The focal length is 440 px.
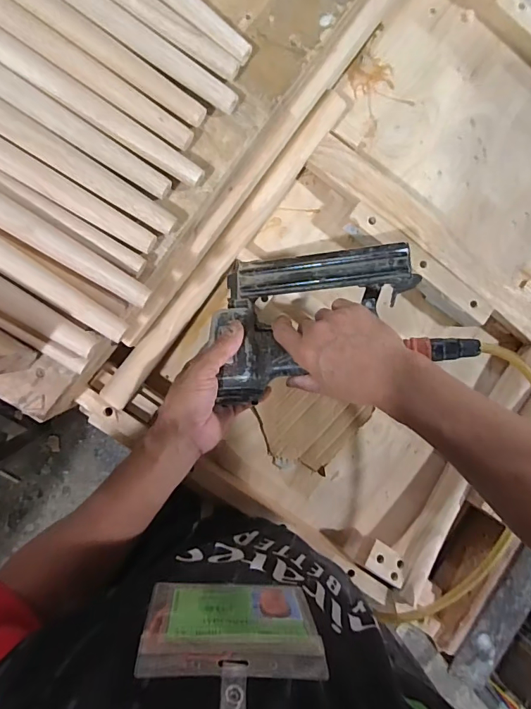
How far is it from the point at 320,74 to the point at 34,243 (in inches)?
13.74

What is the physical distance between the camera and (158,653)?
0.234m

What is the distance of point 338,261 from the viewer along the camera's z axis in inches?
19.62

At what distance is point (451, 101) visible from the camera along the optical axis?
0.605 m

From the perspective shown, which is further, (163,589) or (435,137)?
(435,137)

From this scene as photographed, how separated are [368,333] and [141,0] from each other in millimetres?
351

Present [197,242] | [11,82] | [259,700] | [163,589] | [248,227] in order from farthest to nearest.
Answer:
[248,227], [197,242], [11,82], [163,589], [259,700]

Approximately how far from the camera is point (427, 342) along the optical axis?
453 millimetres

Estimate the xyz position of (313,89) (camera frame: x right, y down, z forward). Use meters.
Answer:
(0.053, -0.291, 0.483)

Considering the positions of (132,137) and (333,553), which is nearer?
(132,137)

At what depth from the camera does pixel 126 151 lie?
38.0 centimetres

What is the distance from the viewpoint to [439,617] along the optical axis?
558mm

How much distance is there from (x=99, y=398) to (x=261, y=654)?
322 mm

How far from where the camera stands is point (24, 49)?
361mm

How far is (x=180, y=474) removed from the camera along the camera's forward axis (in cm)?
46.2

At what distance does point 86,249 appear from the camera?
36.5 cm

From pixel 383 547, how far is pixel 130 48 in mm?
586

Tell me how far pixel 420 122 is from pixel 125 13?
0.403 meters

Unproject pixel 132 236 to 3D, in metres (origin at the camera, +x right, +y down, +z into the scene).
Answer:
(-0.114, -0.102, 0.378)

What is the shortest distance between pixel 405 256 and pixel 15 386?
405 millimetres

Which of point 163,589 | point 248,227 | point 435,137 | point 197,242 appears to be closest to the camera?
point 163,589

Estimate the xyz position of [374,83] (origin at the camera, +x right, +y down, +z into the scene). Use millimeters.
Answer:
(145, -362, 587)

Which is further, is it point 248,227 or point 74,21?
point 248,227
